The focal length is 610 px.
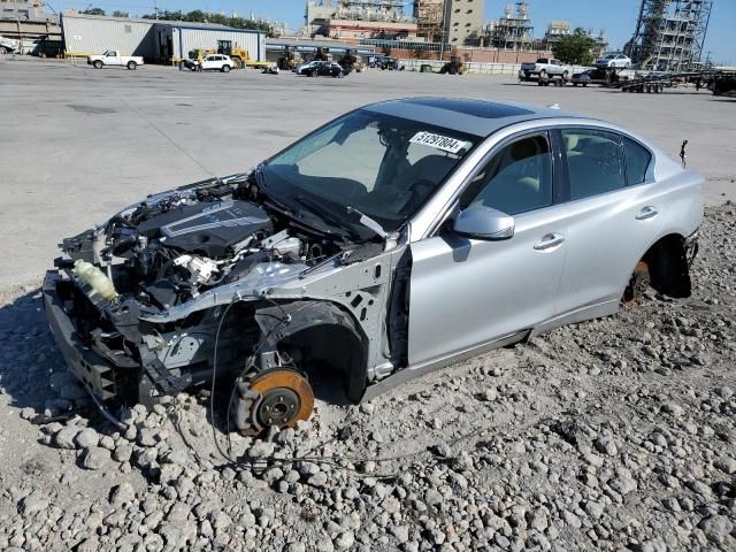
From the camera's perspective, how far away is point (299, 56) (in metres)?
76.8

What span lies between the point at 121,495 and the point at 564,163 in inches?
128

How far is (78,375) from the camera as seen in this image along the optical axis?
10.6 ft

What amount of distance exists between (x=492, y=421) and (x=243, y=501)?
60.4 inches

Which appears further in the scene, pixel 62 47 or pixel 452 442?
pixel 62 47

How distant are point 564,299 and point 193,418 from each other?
8.17 feet

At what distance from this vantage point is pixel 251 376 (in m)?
3.23

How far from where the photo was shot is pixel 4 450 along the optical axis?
3193mm

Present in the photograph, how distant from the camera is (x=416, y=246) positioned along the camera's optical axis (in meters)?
3.33

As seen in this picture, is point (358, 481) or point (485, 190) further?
point (485, 190)

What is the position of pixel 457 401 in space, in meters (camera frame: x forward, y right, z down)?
(3.81, 0.55, 0.78)

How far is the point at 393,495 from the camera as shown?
118 inches

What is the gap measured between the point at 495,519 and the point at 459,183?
1.81m

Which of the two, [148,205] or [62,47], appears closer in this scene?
[148,205]

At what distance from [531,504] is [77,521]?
2106mm

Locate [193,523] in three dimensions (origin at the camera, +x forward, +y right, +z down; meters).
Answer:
(2.76, -0.78, 1.11)

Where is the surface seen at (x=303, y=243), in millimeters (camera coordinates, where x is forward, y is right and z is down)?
(3506, -371, -187)

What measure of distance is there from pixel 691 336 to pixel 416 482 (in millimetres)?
2954

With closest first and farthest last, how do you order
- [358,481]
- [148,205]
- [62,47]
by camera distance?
1. [358,481]
2. [148,205]
3. [62,47]

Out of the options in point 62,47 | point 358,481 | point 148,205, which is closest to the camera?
point 358,481

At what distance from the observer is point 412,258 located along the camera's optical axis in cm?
329

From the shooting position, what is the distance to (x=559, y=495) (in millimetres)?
3055

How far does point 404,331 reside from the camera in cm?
347
